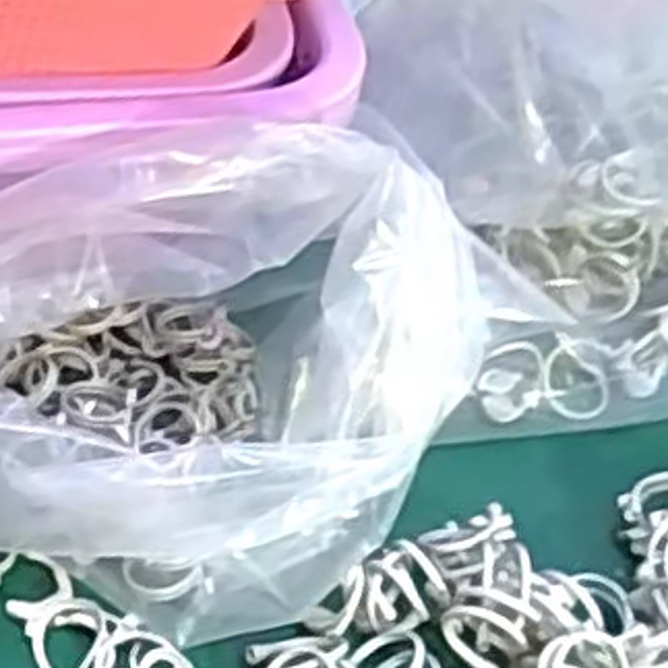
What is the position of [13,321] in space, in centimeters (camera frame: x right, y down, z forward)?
(-8.7, -0.3, 35.2)

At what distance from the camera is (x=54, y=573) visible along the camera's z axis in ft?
1.15

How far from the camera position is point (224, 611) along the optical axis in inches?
13.22

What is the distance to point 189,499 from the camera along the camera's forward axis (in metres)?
0.31

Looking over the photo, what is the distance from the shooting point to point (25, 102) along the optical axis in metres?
0.36

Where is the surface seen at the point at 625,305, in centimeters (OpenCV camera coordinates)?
(9.7, -0.9, 45.8)

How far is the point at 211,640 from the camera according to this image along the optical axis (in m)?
0.34

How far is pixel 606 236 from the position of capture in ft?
1.49

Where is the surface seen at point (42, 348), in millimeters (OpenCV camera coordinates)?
(-88, 4, 390)

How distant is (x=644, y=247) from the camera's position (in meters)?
0.46

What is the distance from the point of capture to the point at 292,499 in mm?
312

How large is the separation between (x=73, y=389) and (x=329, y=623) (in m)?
0.11

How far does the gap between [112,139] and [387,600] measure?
0.473 ft

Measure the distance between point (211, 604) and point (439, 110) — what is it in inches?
8.92

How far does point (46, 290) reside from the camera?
0.35 m
